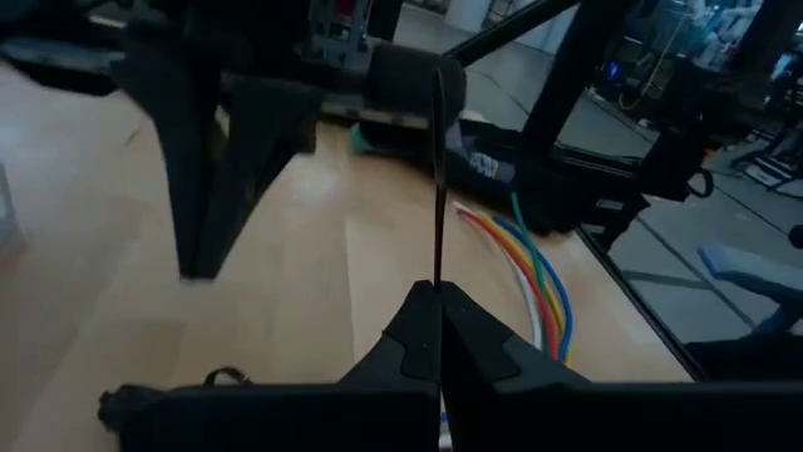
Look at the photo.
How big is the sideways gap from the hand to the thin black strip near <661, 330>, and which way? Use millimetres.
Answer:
196mm right.
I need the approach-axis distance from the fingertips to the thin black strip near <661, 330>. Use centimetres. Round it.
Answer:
That'd be 18cm.
